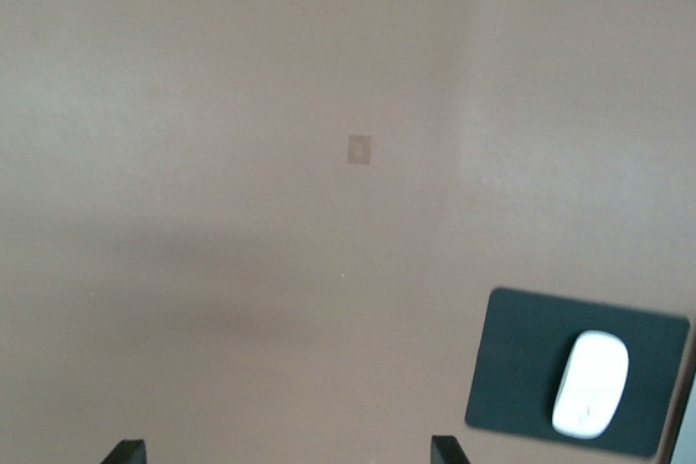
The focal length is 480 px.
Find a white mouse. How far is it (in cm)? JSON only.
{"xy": [597, 367], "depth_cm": 49.7}
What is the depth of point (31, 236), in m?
0.554
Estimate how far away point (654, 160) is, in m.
0.483
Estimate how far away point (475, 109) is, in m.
0.493
